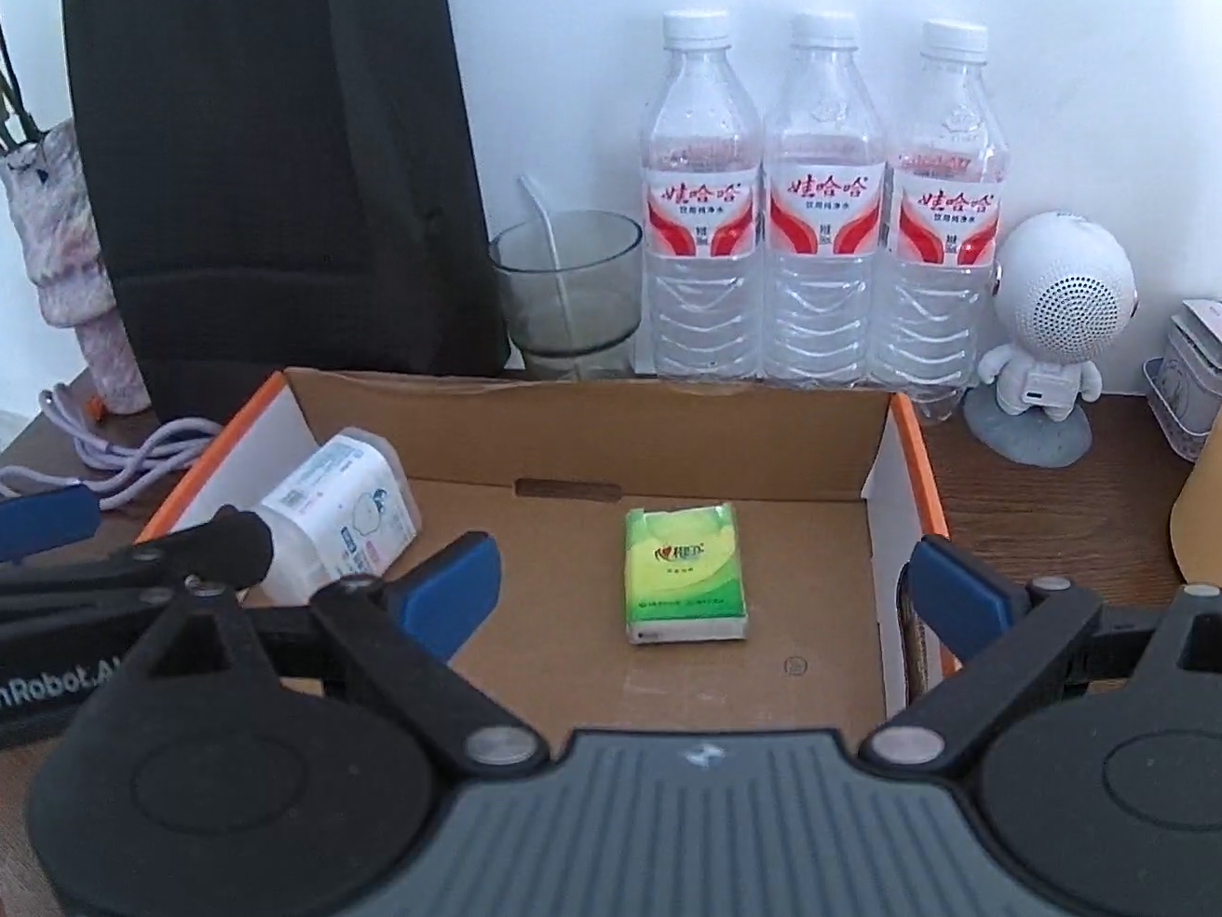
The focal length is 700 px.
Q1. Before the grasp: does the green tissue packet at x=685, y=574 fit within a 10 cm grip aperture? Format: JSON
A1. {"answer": true}

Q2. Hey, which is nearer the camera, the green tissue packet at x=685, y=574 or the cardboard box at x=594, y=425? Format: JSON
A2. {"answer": "green tissue packet"}

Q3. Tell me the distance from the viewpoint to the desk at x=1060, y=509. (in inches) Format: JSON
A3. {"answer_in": 13}

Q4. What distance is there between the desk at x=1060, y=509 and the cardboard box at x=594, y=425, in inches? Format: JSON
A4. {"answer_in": 10}

